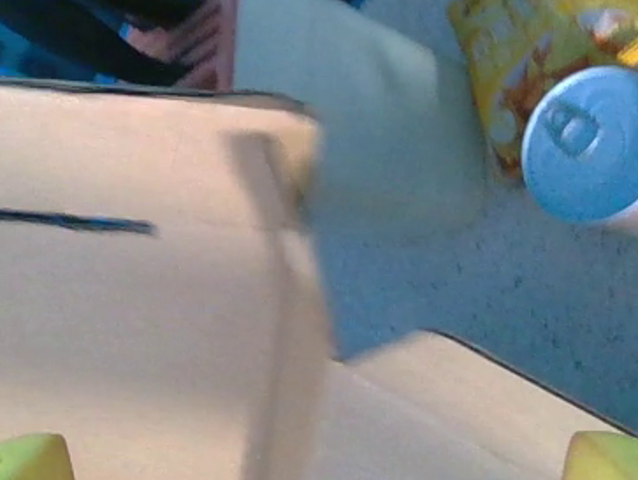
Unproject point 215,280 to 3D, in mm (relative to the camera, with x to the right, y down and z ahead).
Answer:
(-37, 14, 245)

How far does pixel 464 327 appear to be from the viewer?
0.446m

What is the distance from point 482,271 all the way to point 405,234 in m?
0.056

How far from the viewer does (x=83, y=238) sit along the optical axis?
0.233 meters

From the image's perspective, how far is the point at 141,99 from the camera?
0.628 ft

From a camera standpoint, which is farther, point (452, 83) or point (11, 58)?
point (11, 58)

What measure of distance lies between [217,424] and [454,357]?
0.166m

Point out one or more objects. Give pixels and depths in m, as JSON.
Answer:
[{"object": "yellow packet", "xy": [551, 4], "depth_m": 0.378}]

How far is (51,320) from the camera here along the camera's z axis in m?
0.263

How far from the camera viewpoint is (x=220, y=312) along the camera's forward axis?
0.256 m

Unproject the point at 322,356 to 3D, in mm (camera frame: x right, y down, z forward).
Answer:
(1, 34, 203)

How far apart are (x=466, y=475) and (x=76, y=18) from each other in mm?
251

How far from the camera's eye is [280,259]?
23.3cm

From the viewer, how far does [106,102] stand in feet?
0.630

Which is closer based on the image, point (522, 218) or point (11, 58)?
point (522, 218)

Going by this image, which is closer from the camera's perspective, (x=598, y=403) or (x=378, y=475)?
(x=378, y=475)

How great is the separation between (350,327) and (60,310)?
0.299m

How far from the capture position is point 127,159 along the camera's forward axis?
20.7cm
